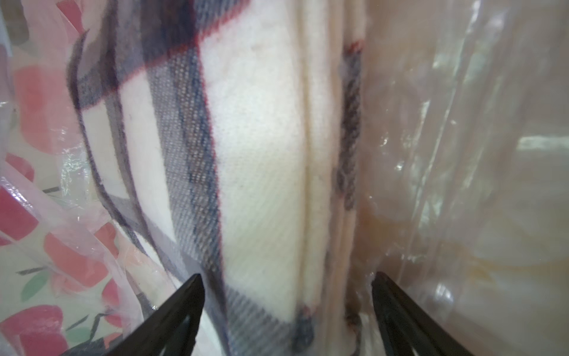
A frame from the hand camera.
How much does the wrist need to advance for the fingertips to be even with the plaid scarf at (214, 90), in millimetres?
8 mm
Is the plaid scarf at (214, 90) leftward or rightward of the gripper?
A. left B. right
A
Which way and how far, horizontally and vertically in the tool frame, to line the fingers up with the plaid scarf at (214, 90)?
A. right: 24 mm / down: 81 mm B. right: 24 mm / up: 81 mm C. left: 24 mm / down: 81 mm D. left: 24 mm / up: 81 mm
D
